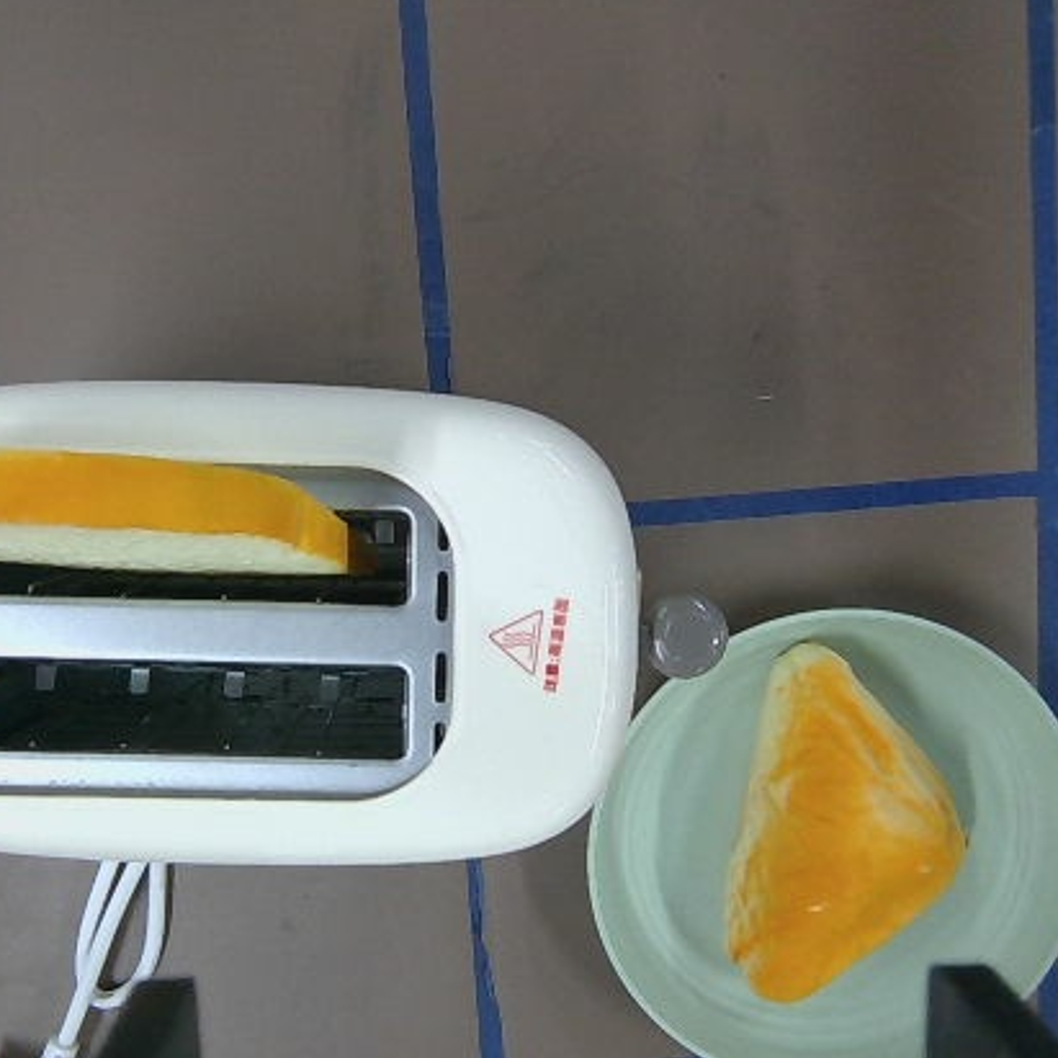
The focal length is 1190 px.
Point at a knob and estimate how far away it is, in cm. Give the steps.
Location: (686, 631)
Edges: (687, 595), (687, 678)
Apparent span = 678 - 595 = 83 px
Real span ≈ 2.4 cm
Distance from the camera = focal length × real span / apparent span = 1190 × 2.4 / 83 = 34.4 cm
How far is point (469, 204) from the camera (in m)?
0.46
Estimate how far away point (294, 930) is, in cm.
50.4
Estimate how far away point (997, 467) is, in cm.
47.9
